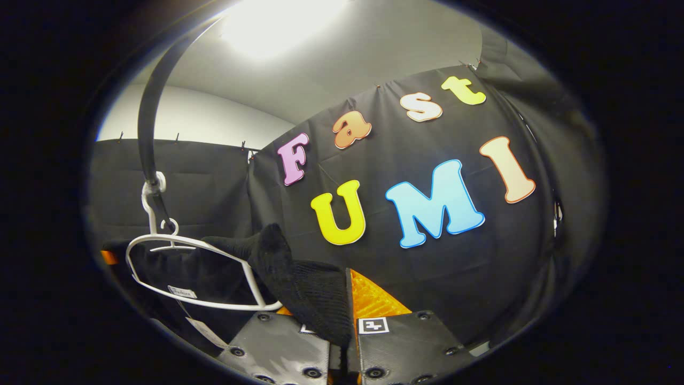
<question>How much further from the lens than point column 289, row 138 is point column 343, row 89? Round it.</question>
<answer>37 inches.</answer>
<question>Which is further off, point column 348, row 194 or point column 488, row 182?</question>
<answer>Point column 348, row 194.</answer>
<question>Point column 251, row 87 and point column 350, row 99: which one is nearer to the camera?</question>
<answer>Point column 350, row 99.</answer>
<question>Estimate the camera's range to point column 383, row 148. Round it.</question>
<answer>30 inches.</answer>
